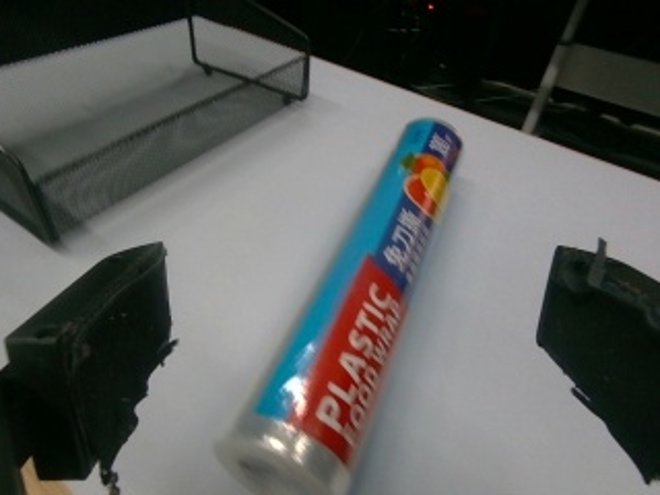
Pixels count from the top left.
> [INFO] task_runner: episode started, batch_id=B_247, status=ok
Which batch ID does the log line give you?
B_247
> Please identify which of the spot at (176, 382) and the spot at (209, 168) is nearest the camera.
spot at (176, 382)
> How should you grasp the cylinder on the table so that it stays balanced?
Grip across its middle, gently but firmly.
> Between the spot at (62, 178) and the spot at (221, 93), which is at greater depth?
spot at (221, 93)
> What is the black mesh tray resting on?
The black mesh tray is resting on the white table.
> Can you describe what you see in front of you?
A roll of plastic food wrap with a blue, red and purple label lies on a white table between two black gripper fingers. A black mesh tray sits at the upper left, and the background beyond the table is dark.
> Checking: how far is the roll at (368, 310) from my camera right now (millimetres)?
224
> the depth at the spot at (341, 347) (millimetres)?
206
